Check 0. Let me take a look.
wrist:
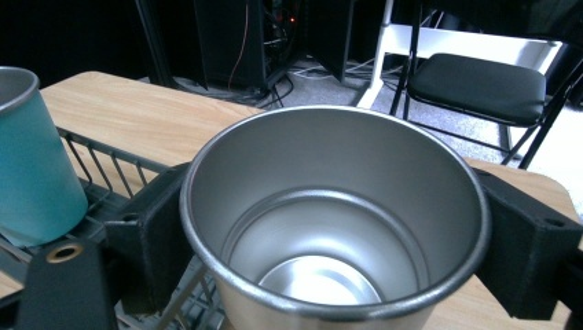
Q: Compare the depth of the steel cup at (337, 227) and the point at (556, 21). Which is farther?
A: the point at (556, 21)
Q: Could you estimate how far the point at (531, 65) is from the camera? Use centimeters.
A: 139.6 centimeters
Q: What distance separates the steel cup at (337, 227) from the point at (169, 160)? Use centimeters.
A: 30.6 centimeters
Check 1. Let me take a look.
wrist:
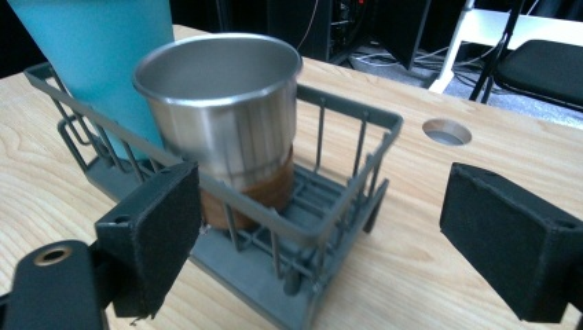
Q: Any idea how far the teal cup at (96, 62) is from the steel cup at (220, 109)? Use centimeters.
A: 9.3 centimeters
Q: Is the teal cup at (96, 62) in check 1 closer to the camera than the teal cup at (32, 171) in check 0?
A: yes
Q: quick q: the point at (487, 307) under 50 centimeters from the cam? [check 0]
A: yes
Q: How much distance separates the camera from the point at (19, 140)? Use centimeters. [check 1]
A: 31.1 centimeters
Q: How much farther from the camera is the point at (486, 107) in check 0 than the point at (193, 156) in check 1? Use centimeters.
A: 68.5 centimeters
